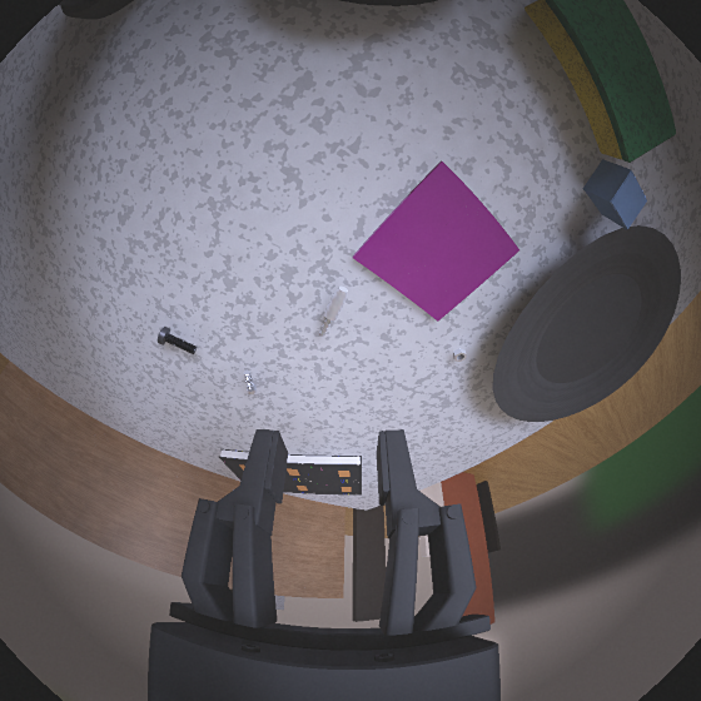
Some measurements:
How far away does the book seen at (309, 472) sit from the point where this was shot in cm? about 35.7cm
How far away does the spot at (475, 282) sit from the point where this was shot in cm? about 16.8cm
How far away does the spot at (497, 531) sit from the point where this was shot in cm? about 200.6cm
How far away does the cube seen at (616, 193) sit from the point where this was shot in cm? about 9.0cm
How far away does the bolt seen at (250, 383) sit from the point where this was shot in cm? about 23.5cm
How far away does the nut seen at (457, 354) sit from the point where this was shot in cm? about 21.0cm
